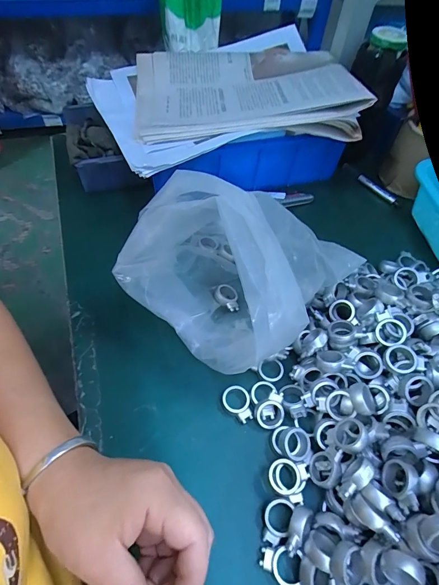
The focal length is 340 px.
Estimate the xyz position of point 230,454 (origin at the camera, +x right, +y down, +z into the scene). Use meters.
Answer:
(0.010, 0.143, 0.295)

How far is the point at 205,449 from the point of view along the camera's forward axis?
0.970 feet

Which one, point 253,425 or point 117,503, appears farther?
point 253,425

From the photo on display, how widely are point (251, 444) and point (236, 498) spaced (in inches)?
1.71

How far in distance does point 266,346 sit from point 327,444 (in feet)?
0.33

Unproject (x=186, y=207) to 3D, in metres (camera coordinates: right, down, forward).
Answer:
(-0.024, -0.062, 0.244)

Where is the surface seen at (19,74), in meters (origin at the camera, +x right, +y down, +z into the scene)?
(-1.199, -1.306, 2.013)

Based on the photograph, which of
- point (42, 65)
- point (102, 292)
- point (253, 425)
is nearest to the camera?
point (253, 425)

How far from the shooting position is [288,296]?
25.1 centimetres

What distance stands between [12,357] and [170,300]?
139 millimetres

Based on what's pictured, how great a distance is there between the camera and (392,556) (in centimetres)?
21.9

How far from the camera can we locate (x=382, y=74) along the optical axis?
41.5cm

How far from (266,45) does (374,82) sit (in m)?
0.18

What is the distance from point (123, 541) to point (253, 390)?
0.16m

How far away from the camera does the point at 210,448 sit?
297 millimetres

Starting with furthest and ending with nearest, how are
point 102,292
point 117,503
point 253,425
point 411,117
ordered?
point 411,117 → point 102,292 → point 253,425 → point 117,503

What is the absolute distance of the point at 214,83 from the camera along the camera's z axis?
17.28 inches

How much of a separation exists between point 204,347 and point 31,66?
242.4 cm

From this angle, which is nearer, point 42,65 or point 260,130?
point 260,130

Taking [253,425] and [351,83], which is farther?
[351,83]

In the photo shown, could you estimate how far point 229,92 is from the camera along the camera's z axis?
426 mm

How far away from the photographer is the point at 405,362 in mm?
297

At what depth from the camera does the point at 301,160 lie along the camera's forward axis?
0.46 m
